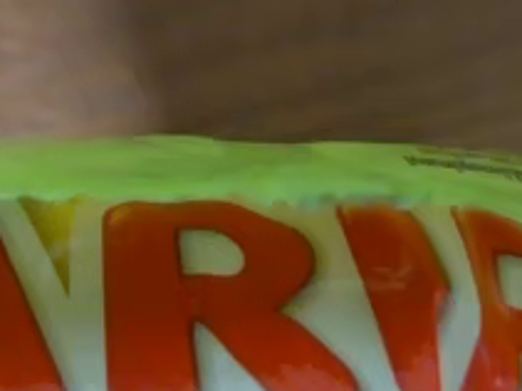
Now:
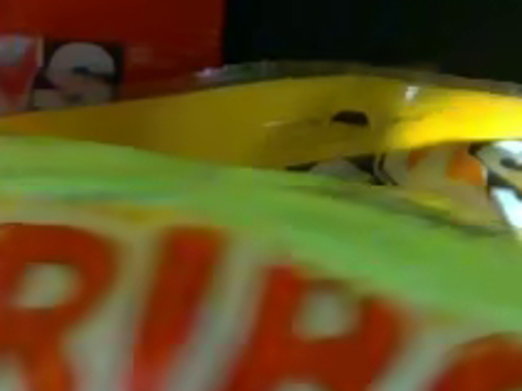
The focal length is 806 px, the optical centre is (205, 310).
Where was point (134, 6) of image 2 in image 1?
out of view
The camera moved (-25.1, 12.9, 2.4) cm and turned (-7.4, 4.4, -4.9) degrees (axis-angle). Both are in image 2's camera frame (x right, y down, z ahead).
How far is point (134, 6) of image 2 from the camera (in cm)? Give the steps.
In image 1: out of view, so can't triangulate
Depth ≈ 14.4 cm
